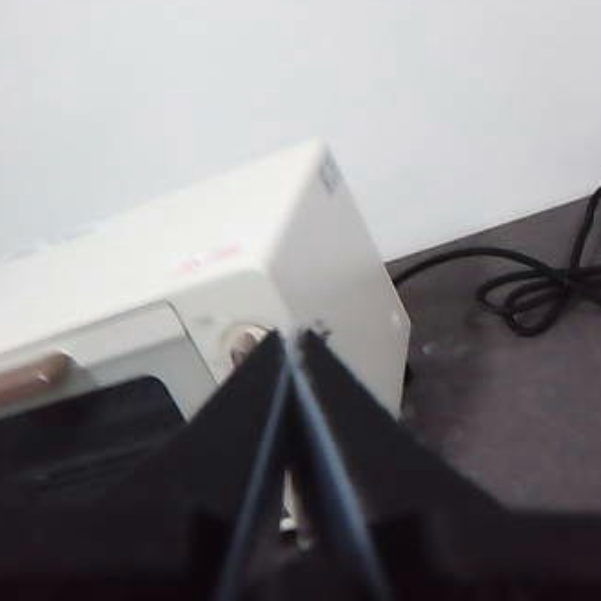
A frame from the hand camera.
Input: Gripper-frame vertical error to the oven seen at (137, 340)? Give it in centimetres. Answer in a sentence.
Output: In gripper coordinates, the vertical correction needed to align with the oven seen at (137, 340) is 18 centimetres down.
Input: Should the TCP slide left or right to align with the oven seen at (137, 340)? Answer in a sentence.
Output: The lateral correction needed for the oven seen at (137, 340) is to the left.
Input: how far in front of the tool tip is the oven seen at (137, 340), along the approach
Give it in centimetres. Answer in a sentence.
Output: Moving straight along its axis, the tool tip reaches the level of the oven seen at (137, 340) after 30 centimetres.
